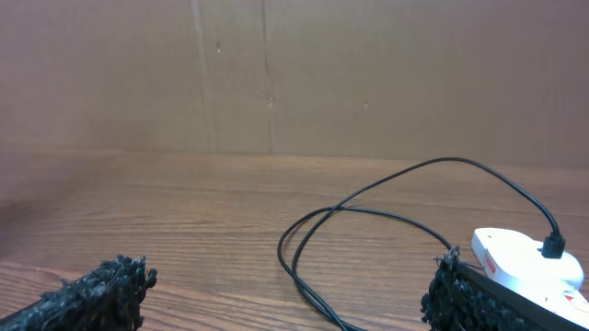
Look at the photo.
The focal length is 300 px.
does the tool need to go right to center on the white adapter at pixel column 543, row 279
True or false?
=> True.
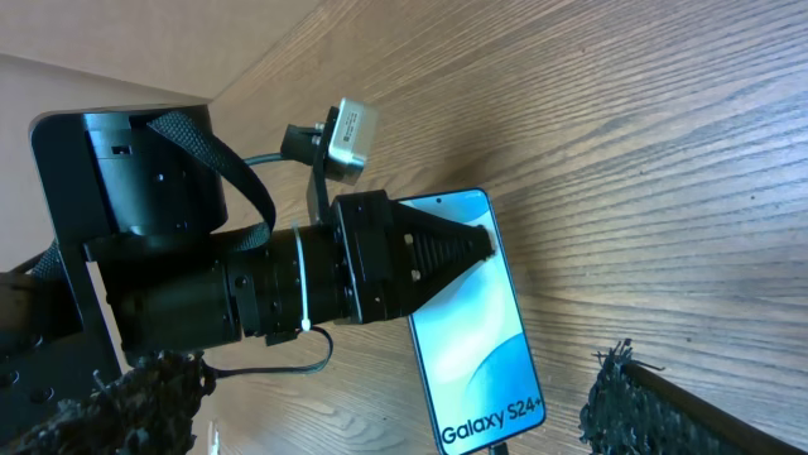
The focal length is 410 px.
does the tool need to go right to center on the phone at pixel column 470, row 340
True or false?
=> True.
